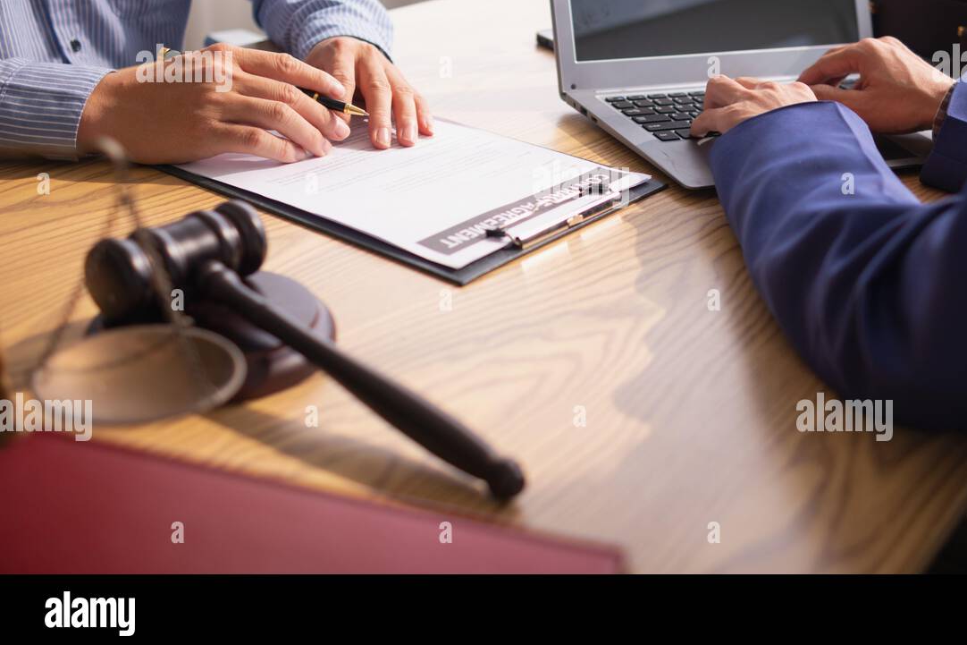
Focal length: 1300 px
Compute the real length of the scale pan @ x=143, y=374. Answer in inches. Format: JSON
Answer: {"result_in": 4.3}
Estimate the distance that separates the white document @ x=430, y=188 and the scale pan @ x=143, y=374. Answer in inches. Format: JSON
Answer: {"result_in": 12.7}
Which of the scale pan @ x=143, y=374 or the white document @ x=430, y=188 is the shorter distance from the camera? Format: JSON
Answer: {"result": "scale pan"}
